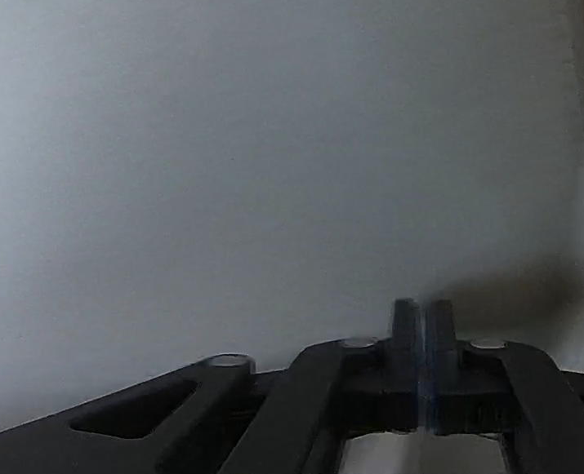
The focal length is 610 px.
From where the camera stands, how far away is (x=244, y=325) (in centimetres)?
17.7

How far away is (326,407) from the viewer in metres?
0.08

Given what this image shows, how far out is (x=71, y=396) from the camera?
0.19m

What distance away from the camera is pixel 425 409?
0.309 ft

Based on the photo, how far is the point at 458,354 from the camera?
0.10 meters
